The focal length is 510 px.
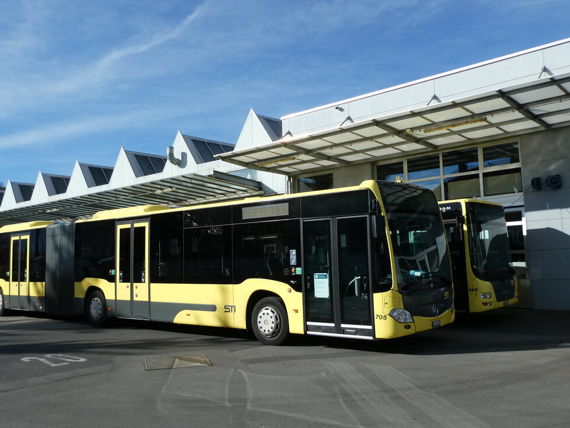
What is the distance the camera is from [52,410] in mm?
5879

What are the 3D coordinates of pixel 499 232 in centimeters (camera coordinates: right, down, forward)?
(559, 47, 1353)

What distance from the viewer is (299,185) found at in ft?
70.3

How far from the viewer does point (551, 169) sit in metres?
15.3

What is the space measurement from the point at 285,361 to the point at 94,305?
735 cm

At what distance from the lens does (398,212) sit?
30.2ft

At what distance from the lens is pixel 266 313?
10.2m

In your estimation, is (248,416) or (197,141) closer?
(248,416)

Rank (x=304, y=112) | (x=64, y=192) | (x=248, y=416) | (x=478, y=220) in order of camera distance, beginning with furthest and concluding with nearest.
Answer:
(x=64, y=192)
(x=304, y=112)
(x=478, y=220)
(x=248, y=416)

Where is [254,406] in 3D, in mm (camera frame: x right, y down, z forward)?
(-368, 2277, 5991)

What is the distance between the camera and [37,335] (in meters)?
12.1

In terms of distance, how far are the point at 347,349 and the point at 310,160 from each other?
10031mm

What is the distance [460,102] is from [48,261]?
12384 millimetres

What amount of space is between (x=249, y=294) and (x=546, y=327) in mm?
6933

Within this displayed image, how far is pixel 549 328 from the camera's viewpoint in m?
11.7

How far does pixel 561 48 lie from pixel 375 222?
31.0ft

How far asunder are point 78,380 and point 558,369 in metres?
7.10

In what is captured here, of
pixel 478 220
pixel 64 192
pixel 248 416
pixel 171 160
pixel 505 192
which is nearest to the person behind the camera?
pixel 248 416

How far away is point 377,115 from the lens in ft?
59.7

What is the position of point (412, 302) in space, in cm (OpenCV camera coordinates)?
(216, 151, 875)

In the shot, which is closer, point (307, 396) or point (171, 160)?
point (307, 396)

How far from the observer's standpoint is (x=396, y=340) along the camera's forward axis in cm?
1067

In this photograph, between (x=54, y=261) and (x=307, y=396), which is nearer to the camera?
(x=307, y=396)
